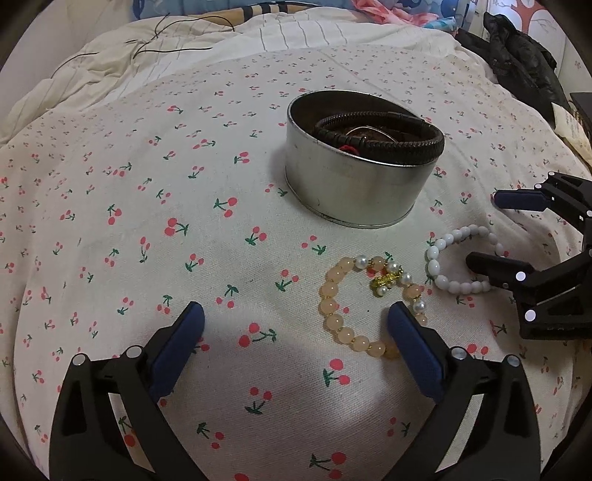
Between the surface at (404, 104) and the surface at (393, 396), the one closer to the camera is the surface at (393, 396).
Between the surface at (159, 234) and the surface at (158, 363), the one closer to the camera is the surface at (158, 363).
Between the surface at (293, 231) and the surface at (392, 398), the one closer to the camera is the surface at (392, 398).
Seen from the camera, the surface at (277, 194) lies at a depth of 14.2 cm.
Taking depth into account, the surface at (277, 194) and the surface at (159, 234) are 8.2 cm apart.
